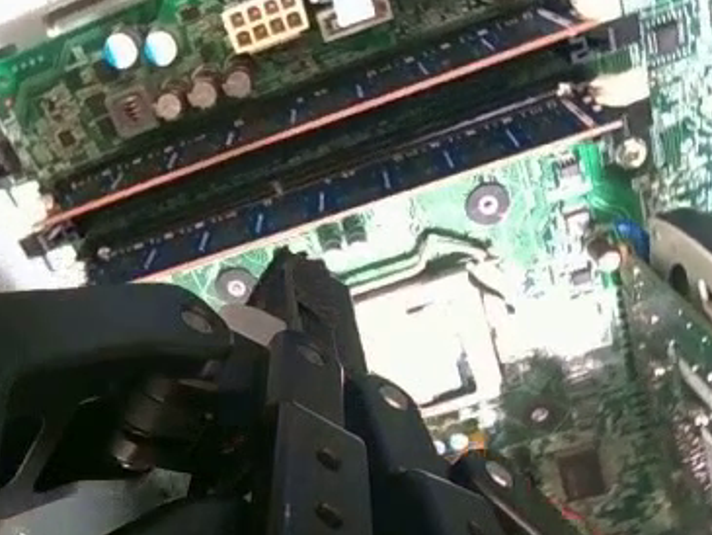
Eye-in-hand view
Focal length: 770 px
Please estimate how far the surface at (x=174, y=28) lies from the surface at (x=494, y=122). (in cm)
8.2 cm

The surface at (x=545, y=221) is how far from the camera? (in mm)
224 mm

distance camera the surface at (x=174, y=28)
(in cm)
19.2 cm

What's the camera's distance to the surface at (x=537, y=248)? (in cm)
22.7 cm

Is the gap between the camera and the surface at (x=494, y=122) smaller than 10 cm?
no

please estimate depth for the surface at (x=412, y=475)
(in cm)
9.8 cm

